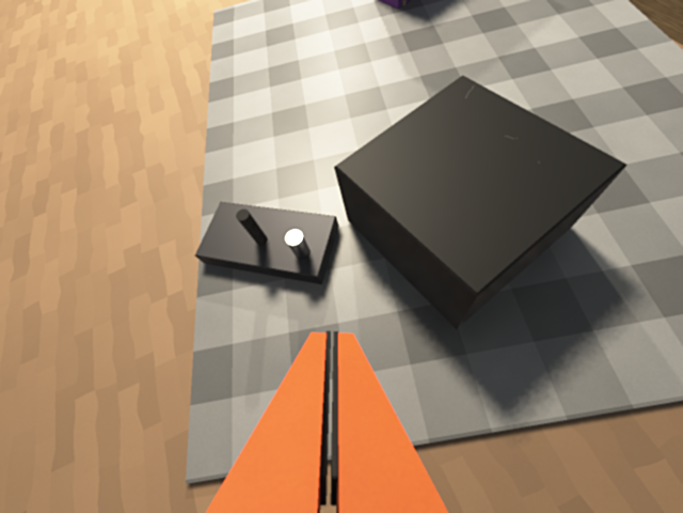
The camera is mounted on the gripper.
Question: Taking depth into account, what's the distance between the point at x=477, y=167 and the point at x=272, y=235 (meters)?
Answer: roughly 0.093 m

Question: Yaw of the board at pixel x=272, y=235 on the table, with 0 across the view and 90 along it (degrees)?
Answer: roughly 14 degrees

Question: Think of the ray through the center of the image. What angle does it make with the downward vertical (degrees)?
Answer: roughly 28 degrees

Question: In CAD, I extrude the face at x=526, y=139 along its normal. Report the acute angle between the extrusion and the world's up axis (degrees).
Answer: roughly 0 degrees

